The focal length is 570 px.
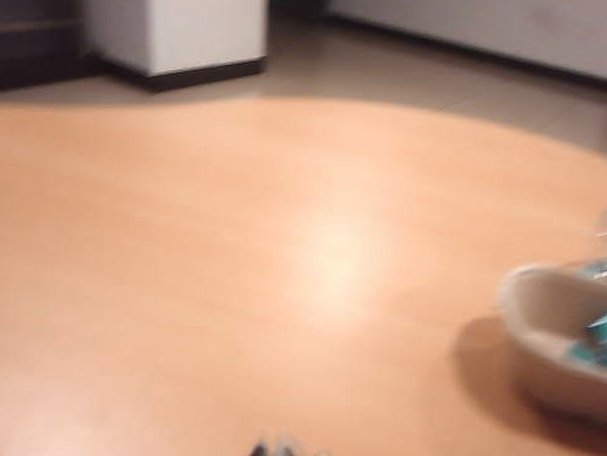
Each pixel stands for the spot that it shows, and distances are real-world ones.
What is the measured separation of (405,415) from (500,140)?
0.525m

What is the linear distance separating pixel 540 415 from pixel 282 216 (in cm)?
27.9

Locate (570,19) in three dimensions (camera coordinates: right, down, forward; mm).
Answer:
(2149, -1681, 4548)

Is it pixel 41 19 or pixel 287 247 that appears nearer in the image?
pixel 287 247

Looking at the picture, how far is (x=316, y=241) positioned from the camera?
0.491 metres

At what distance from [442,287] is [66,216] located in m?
0.321

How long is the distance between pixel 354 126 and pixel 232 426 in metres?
0.519

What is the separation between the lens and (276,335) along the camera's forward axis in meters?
0.379

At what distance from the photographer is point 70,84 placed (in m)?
3.351

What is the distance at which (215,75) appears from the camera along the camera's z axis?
355.7cm

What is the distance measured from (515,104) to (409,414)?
146.81 inches

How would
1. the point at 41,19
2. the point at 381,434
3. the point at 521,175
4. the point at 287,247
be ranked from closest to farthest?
the point at 381,434 → the point at 287,247 → the point at 521,175 → the point at 41,19

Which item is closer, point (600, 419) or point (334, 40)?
point (600, 419)

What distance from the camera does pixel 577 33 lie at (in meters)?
4.557

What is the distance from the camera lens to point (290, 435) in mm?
307

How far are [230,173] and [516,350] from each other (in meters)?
0.359

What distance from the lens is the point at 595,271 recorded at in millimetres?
472

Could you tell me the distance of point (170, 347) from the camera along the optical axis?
36.1 centimetres

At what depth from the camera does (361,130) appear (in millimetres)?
744

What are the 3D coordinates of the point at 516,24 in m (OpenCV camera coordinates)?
(1.797, -1.718, 4.774)

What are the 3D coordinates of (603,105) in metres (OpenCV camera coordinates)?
(2.078, -0.847, 3.885)

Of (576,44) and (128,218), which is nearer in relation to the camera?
(128,218)

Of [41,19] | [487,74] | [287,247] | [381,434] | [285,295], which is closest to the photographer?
[381,434]
